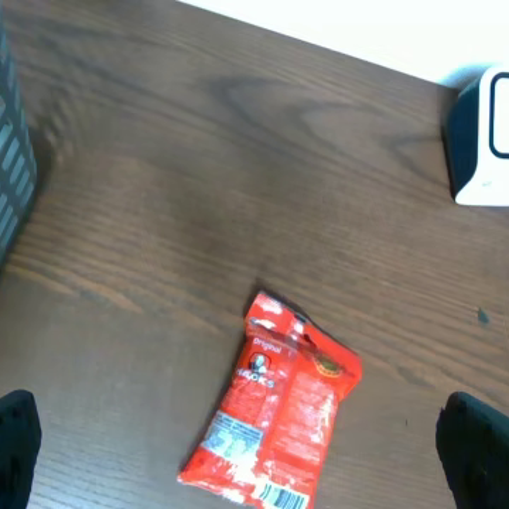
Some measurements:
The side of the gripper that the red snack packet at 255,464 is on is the right.
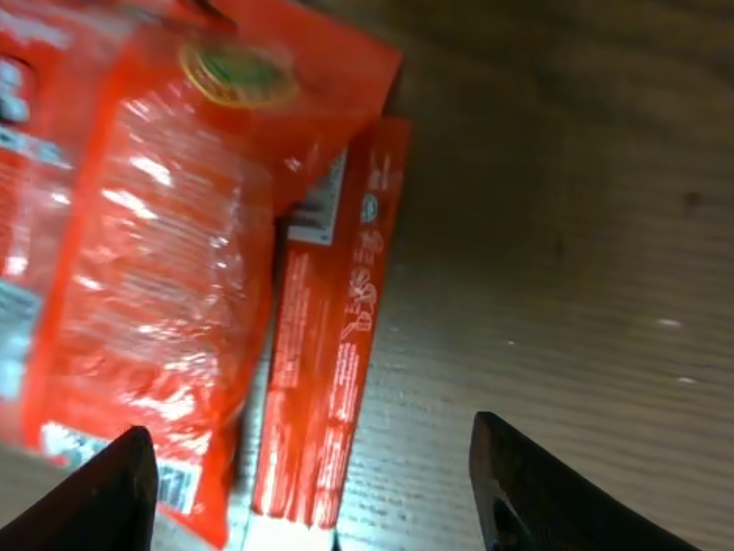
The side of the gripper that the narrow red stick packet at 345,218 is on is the right.
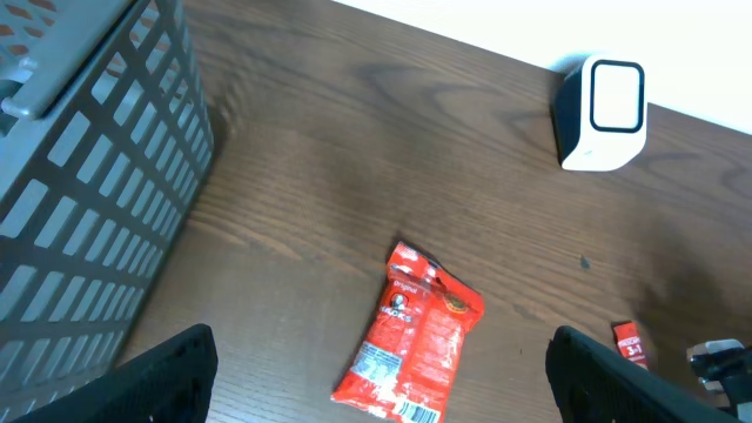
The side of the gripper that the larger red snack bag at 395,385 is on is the right.
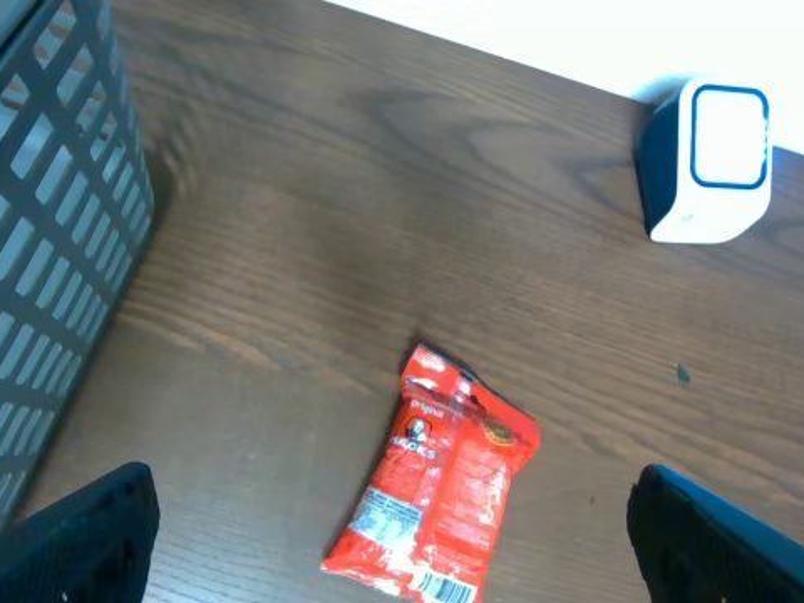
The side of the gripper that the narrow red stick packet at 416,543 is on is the right.
